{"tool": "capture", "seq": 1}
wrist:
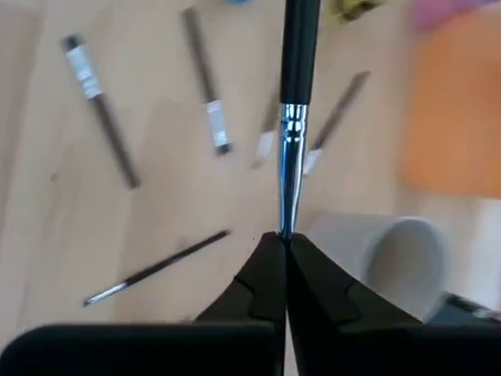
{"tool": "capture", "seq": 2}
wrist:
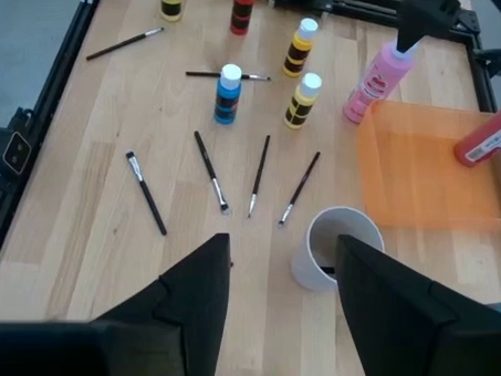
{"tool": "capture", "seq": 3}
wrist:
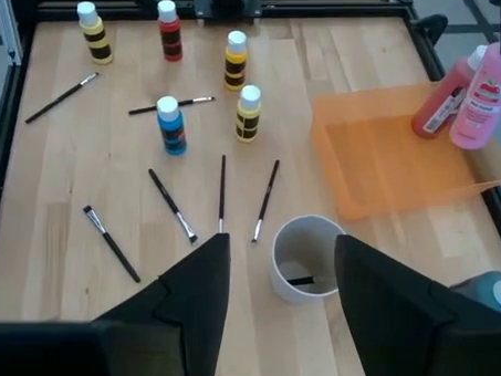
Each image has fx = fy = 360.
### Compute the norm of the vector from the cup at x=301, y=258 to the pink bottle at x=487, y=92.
roughly 30.8cm

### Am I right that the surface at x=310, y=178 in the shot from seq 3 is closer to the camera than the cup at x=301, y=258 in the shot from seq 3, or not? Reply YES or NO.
NO

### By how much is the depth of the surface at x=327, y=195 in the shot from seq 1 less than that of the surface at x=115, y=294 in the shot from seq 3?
6.9cm

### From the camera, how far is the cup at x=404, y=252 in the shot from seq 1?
roughly 31.3cm

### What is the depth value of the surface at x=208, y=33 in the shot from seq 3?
roughly 67.4cm

